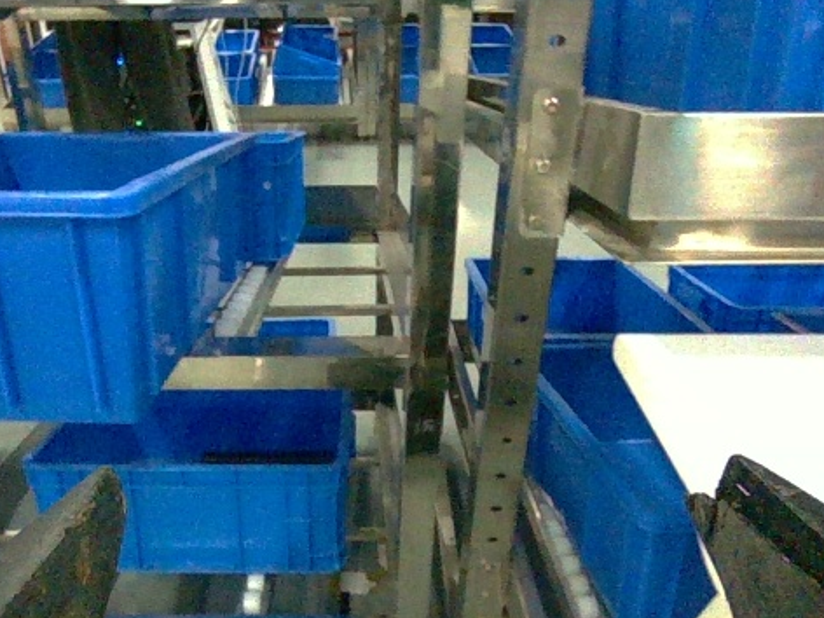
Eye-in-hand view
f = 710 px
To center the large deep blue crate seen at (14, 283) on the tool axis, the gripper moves 24 cm left and 14 cm down.
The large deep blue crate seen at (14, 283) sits 45 cm from the gripper's fingertips.
